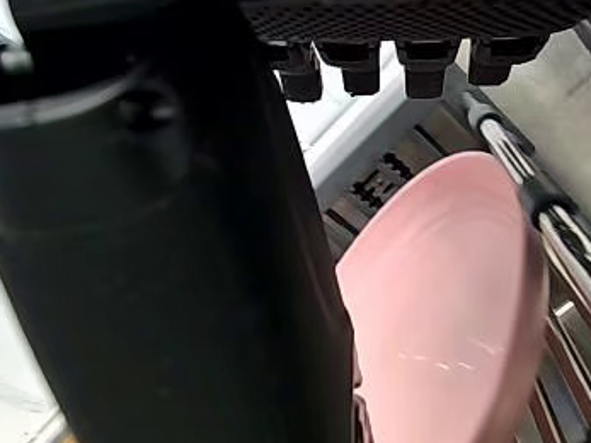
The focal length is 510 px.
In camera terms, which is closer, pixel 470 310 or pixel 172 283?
pixel 172 283

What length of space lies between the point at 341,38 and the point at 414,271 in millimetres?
193

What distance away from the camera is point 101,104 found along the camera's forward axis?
0.157ft

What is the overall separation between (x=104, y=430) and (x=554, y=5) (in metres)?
0.076

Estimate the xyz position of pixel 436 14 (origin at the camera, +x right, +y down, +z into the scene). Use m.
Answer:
(0.020, -0.030, 0.072)

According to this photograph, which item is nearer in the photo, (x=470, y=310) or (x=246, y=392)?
(x=246, y=392)

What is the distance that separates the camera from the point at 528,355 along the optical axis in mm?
153

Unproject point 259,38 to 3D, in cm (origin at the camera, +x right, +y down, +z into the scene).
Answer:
(-0.5, -2.7, 7.5)

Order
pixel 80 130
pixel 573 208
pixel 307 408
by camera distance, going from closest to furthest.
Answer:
pixel 80 130 → pixel 307 408 → pixel 573 208

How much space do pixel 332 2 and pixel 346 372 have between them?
2.07 inches

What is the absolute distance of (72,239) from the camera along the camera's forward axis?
2.05 inches

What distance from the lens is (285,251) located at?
0.204 feet

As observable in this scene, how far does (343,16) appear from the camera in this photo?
73 millimetres

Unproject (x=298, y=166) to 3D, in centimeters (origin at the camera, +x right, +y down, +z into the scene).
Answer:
(0.0, -0.7, 6.9)

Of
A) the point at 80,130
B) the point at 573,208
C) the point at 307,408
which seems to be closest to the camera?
the point at 80,130

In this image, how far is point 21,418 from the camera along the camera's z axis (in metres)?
0.651

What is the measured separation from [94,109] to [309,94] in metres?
0.086

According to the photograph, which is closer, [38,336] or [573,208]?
[38,336]

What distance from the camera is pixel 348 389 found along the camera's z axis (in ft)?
0.259

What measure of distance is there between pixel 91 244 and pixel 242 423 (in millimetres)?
28

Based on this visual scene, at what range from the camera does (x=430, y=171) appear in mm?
266

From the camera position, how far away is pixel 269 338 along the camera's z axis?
0.204 feet
